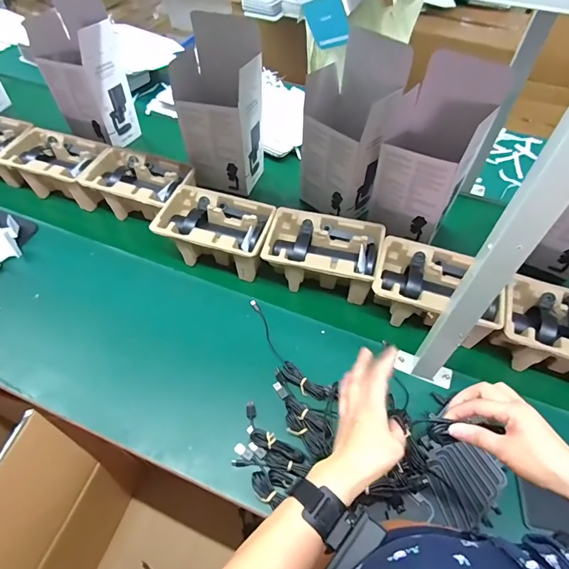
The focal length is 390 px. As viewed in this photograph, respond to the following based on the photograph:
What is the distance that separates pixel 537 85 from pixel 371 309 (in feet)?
4.277

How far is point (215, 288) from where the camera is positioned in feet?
2.727

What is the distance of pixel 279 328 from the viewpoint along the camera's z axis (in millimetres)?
760

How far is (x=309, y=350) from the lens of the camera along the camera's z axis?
2.389 feet

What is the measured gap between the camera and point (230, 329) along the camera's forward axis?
782 mm

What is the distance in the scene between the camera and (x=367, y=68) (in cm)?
75.5

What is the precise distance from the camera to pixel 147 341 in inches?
30.68

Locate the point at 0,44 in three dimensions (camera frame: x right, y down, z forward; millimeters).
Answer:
(-1033, -872, 1433)

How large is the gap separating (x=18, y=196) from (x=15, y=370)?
2.013 ft

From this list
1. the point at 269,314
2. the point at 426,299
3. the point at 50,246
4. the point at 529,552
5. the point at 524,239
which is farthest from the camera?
the point at 50,246

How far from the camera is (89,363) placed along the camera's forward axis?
0.731 meters

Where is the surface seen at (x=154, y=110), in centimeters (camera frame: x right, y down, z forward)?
(-40.4, -54.1, 122.2)

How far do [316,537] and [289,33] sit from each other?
182.0 centimetres

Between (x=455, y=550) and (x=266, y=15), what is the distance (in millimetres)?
1859

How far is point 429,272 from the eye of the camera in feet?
2.409

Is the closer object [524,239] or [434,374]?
[524,239]

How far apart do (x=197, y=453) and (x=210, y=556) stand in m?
0.476

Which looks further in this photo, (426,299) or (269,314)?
(269,314)

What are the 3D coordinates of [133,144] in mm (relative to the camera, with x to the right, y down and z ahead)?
(-441, -409, 1149)

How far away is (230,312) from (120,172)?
1.415 ft

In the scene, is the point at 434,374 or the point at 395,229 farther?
the point at 395,229

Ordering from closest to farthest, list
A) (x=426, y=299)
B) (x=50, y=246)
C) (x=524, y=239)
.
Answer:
1. (x=524, y=239)
2. (x=426, y=299)
3. (x=50, y=246)

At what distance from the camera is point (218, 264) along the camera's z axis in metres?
0.864
